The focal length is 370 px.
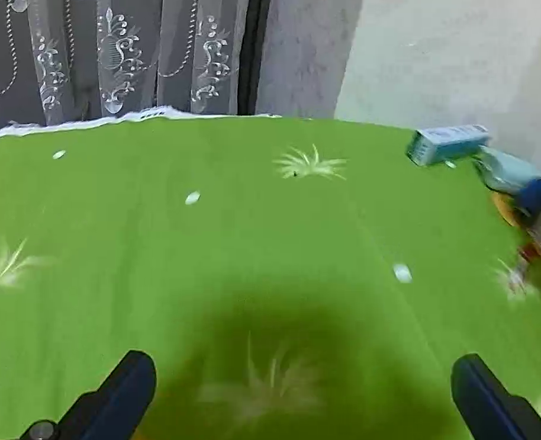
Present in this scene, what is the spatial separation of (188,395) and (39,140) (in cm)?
26.1

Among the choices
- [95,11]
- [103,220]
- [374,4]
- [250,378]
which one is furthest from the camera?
[95,11]

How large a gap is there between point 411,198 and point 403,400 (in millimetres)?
162

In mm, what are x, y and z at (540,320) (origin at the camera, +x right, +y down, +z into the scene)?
(184, 63, 190)

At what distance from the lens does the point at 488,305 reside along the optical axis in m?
0.195

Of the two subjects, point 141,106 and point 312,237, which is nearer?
point 312,237

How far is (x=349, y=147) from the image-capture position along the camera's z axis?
0.306 metres

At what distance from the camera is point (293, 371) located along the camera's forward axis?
0.155 meters

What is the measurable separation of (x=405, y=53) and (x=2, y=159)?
0.407 metres

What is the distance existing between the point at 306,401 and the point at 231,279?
0.075m

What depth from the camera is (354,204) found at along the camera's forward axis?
0.815 feet

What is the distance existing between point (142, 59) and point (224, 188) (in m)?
0.545

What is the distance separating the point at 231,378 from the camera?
149mm

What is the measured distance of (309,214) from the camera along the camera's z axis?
0.234 metres

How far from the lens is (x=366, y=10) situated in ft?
1.028

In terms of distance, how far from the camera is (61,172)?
0.791 ft

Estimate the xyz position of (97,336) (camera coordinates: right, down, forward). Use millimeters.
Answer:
(-85, 53, 154)

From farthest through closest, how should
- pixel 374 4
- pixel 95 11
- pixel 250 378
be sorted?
pixel 95 11
pixel 374 4
pixel 250 378

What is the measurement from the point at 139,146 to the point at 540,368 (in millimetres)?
323

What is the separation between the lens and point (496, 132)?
407mm

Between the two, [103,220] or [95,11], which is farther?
[95,11]

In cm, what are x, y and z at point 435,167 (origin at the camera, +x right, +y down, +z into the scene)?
(15.2, -5.3, 31.1)

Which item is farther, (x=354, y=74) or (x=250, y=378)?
(x=354, y=74)
